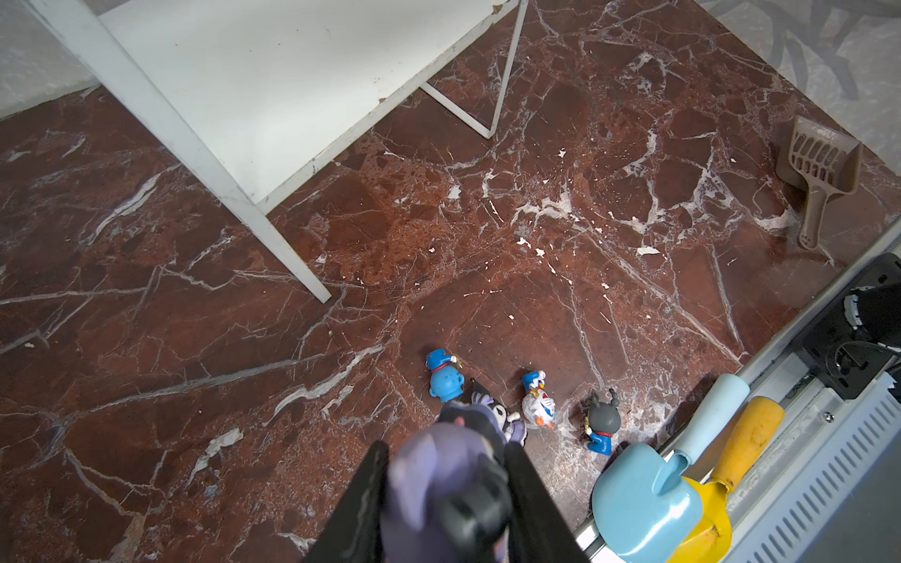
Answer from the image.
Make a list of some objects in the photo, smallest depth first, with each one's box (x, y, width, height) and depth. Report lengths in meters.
1. black plastic part: [438, 455, 74, 106], 0.064 m
2. white metal shelf: [100, 0, 417, 213], 0.217 m
3. yellow toy shovel: [669, 396, 116, 167], 0.266 m
4. light blue toy shovel: [592, 374, 158, 189], 0.274 m
5. white duck figurine: [522, 370, 34, 58], 0.289 m
6. gray toy figurine: [584, 388, 37, 68], 0.295 m
7. blue toy figurine: [426, 349, 38, 54], 0.295 m

